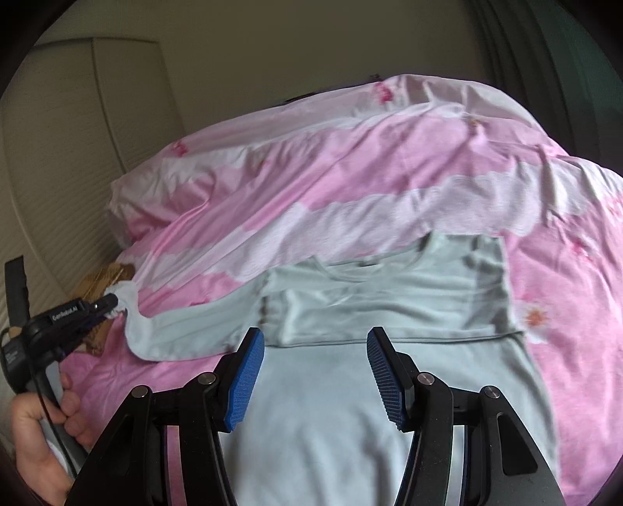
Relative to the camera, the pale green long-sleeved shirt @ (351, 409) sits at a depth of 7 inches.
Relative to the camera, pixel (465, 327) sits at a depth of 8 inches.
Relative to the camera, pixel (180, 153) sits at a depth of 23 inches.
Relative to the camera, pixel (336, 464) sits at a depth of 5 inches.
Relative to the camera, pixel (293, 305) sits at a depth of 11 inches.
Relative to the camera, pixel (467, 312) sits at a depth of 8 inches.
